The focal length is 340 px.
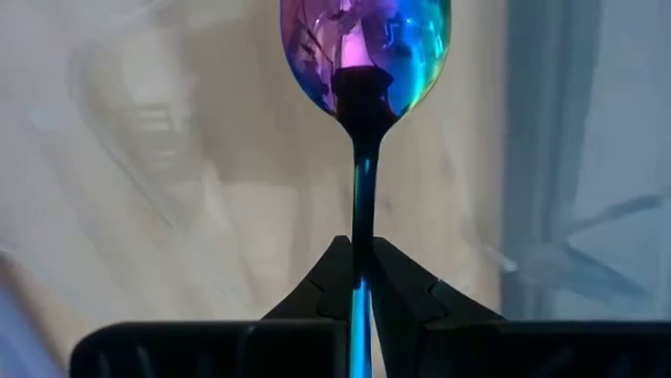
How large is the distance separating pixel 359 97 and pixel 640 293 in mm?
297

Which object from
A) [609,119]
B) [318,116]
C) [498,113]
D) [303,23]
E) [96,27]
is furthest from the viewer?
[609,119]

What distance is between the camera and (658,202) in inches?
8.54

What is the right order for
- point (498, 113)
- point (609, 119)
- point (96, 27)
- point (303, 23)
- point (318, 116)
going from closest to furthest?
point (303, 23), point (96, 27), point (318, 116), point (498, 113), point (609, 119)

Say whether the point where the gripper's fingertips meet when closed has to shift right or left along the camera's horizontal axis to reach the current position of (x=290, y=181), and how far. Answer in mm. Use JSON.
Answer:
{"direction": "left", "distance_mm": 28}

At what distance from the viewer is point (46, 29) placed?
0.100 m

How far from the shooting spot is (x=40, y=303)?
13.0 cm

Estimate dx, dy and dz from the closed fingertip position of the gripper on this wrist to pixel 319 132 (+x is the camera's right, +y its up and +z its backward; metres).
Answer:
(-0.016, 0.042, -0.027)

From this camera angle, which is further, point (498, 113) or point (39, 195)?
point (498, 113)

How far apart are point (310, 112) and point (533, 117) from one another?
0.362 ft

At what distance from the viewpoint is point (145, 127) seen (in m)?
0.118

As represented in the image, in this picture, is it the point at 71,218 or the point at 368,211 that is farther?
the point at 71,218

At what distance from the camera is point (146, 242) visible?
13.3cm

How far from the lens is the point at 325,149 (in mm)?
140

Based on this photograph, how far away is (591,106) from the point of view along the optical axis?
0.171 m

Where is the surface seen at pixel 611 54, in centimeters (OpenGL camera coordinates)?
(13.5, 6.6, -16.2)

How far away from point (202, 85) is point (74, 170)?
0.053m

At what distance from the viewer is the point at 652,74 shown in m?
0.174

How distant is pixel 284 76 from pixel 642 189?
0.753 ft

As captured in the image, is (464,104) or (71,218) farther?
(464,104)

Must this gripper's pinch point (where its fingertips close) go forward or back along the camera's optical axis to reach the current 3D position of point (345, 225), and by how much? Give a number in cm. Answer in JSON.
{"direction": "forward", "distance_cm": 4.7}

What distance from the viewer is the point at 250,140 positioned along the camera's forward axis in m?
0.130

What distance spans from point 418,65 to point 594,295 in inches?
9.76

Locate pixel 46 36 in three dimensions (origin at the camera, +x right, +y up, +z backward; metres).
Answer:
(-0.086, 0.046, -0.101)

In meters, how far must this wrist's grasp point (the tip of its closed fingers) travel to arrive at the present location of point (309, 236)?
0.049

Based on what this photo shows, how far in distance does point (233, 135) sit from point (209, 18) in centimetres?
4.0

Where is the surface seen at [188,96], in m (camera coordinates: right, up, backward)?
(-0.051, 0.033, -0.118)
